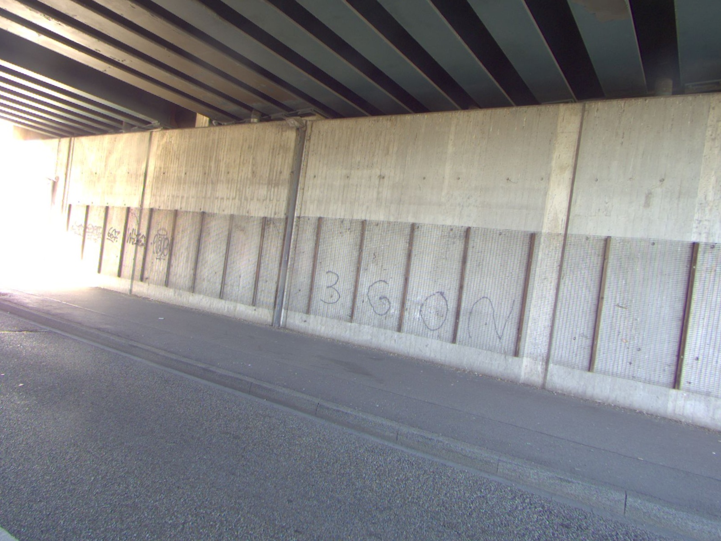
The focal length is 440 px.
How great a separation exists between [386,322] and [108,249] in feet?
30.8

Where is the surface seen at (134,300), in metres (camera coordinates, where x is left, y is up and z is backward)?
(6.06, -0.77, -11.57)

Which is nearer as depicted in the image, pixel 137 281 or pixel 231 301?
pixel 231 301

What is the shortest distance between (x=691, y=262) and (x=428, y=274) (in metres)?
3.84

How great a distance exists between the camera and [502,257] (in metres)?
7.72

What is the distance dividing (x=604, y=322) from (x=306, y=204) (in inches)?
236

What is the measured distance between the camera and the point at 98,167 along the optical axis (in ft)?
44.8

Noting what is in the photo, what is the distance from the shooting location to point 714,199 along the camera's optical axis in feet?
21.2

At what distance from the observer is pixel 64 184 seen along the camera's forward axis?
1454 cm

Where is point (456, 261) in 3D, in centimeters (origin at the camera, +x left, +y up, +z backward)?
(-170, 15, -809)

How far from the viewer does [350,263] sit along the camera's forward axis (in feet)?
29.9

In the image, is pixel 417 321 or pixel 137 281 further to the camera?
pixel 137 281

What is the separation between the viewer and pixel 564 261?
729cm

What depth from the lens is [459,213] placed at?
8.11m

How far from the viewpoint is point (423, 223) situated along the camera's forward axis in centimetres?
841

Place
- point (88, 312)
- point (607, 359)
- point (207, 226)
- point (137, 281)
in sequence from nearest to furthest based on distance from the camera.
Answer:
point (607, 359)
point (88, 312)
point (207, 226)
point (137, 281)

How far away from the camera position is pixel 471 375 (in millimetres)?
7537

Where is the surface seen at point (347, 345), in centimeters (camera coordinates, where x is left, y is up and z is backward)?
(27, -142, -873)

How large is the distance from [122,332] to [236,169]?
4.97 m

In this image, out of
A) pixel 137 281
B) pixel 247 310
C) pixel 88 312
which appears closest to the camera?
pixel 88 312

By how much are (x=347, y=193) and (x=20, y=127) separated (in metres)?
14.6

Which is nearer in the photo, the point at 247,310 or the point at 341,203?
the point at 341,203

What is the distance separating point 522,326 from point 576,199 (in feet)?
6.93
